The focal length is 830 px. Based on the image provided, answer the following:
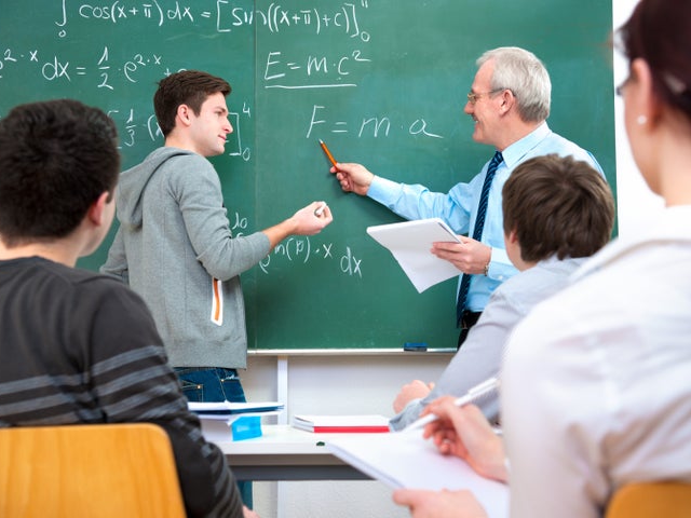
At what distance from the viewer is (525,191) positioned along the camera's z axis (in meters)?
2.00

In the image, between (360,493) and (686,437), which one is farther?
(360,493)

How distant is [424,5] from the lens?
3436 mm

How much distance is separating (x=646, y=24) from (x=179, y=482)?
104cm

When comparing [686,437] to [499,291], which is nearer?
[686,437]

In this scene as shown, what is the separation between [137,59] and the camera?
3.49m

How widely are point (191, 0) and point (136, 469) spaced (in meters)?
2.70

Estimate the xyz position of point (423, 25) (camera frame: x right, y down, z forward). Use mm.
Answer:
(324, -967, 3438)

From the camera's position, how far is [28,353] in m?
1.34

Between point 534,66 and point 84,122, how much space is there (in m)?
2.15

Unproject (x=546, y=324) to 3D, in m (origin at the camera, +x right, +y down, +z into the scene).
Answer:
(0.18, 0.06, 0.74)

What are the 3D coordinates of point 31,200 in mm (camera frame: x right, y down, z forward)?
(-547, -103, 1458)

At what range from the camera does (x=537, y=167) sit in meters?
2.03

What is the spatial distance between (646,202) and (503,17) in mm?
969

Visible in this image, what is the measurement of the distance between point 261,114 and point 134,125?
536 millimetres

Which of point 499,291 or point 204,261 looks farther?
point 204,261

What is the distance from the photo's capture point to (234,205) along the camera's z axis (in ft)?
11.3

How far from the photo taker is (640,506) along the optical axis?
29.2 inches

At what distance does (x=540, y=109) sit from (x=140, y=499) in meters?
2.41

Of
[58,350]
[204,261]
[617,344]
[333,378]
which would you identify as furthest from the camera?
[333,378]

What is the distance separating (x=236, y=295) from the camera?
315 centimetres

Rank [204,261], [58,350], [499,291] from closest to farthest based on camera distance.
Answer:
[58,350] → [499,291] → [204,261]

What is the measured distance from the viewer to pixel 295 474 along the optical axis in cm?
219
